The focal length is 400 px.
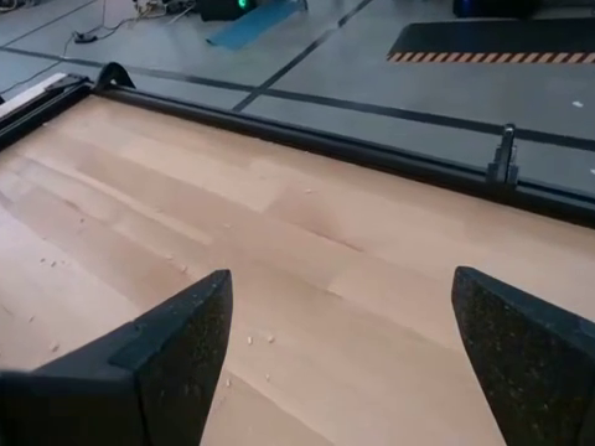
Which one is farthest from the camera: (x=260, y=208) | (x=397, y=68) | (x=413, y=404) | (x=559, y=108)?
(x=397, y=68)

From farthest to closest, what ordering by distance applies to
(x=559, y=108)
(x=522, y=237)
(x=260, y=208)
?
(x=559, y=108) > (x=260, y=208) > (x=522, y=237)

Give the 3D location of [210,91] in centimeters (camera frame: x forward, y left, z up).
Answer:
(255.0, 55.0, 83.2)

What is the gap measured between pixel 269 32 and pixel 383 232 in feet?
9.95

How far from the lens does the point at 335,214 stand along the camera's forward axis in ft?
1.28

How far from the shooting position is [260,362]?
0.986ft

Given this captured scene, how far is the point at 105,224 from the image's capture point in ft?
1.50

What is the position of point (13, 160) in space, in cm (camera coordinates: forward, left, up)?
(62.4, 43.8, 9.6)

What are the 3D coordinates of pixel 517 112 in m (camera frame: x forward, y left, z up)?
(1.718, -0.950, 0.479)

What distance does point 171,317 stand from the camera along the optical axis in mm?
77

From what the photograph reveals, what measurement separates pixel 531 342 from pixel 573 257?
28.5 centimetres

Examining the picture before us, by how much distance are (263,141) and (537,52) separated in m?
2.10

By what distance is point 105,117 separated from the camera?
658 mm

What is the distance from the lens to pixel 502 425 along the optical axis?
8.5cm

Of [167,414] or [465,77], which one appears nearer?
[167,414]

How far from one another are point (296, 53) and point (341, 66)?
430 millimetres

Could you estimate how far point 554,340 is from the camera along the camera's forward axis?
0.222 feet

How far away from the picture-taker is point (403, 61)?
7.352ft

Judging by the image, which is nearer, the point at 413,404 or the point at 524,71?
the point at 413,404

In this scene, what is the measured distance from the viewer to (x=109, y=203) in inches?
19.07

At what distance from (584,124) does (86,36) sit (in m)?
4.21

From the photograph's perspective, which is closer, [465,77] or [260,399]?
[260,399]

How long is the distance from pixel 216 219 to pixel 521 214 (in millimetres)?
288
